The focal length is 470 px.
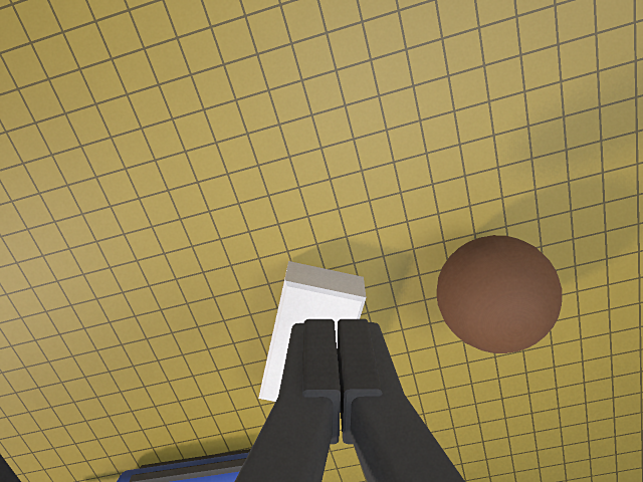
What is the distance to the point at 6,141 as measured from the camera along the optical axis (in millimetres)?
163

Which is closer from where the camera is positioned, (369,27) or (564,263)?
(369,27)

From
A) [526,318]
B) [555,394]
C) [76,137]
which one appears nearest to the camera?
[526,318]

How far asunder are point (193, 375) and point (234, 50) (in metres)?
0.132

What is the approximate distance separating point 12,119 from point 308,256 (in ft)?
0.369

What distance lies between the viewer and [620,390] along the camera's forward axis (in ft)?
0.655

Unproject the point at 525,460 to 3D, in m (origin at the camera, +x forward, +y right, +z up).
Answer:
(0.217, 0.095, -0.102)

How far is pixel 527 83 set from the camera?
15.1 centimetres

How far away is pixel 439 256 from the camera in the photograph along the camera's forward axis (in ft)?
0.579

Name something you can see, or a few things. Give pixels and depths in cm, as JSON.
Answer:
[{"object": "block", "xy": [308, 302], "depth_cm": 16.5}, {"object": "ball", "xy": [499, 294], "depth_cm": 14.1}]

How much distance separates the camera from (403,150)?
0.527 feet

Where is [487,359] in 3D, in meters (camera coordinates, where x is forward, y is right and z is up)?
(0.195, 0.069, -0.050)

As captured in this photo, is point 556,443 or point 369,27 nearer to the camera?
point 369,27

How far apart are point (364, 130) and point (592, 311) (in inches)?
4.58

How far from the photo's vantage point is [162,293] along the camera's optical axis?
0.186 metres

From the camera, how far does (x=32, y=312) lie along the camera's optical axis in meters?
0.191

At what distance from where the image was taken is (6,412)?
21.3cm

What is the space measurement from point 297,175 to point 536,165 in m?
0.083
